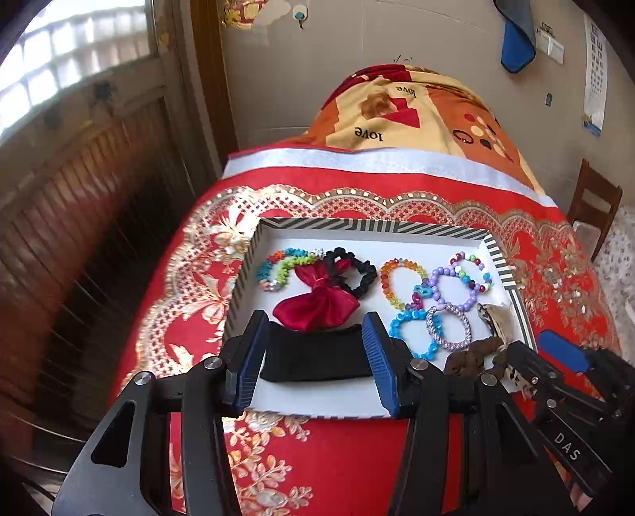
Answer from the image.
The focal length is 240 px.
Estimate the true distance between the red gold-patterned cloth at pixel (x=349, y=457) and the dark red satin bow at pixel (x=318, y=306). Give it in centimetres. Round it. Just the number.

15

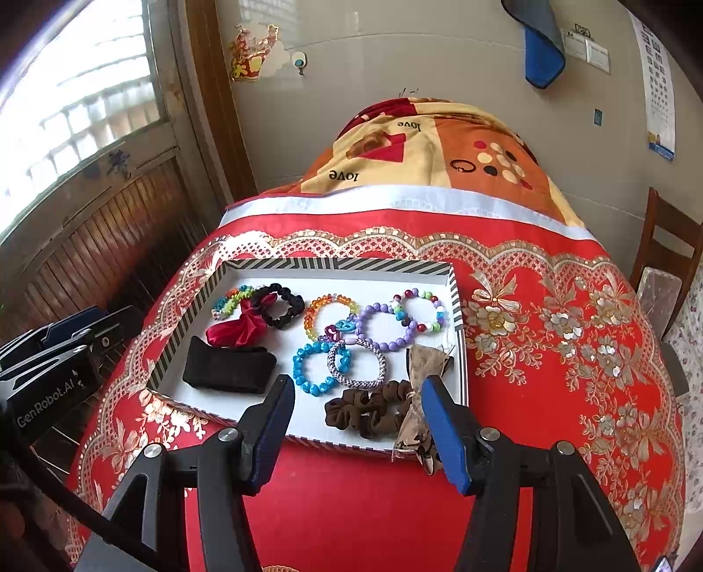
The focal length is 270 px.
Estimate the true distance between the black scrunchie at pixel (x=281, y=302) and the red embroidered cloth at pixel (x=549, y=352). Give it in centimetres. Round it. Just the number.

34

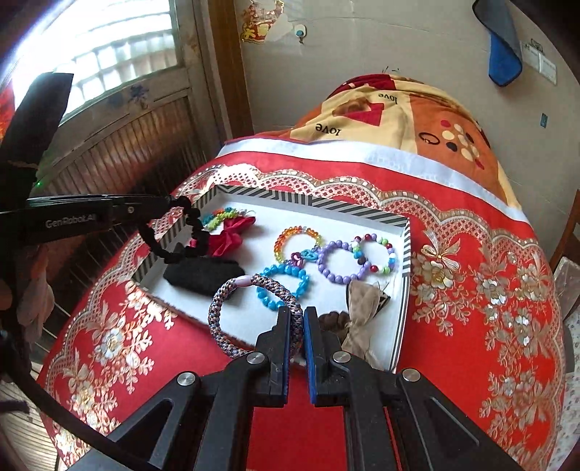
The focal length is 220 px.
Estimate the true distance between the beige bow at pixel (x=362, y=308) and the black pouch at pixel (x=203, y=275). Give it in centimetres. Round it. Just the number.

18

